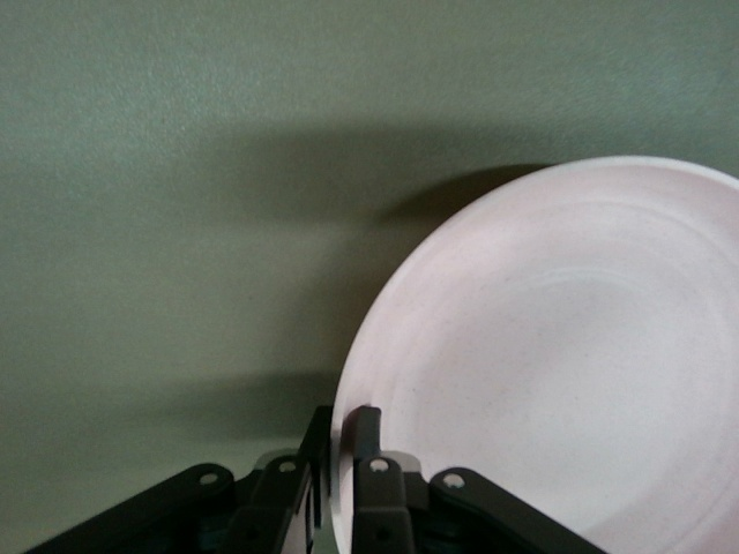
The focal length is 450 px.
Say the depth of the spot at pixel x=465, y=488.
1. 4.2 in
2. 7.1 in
1.
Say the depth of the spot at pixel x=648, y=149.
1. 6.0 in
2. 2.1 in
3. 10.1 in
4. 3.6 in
1.
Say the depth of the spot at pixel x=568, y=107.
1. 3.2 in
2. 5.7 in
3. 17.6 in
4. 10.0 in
2.
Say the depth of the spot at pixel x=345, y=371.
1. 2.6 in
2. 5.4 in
2.
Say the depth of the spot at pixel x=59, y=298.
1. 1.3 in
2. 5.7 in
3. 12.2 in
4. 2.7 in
2.
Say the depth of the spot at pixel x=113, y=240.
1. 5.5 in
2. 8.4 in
1.
